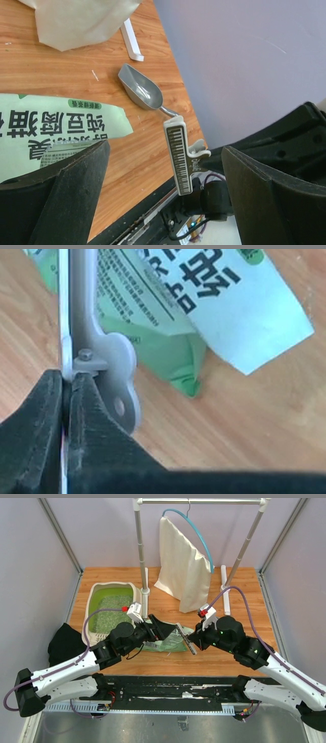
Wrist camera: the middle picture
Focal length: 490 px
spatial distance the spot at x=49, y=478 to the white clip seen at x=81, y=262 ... 0.09 m
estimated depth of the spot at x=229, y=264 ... 0.28 m
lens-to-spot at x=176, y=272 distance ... 0.28 m
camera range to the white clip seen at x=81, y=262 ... 0.15 m
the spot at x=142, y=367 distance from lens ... 0.38 m
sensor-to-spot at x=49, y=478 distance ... 0.08 m
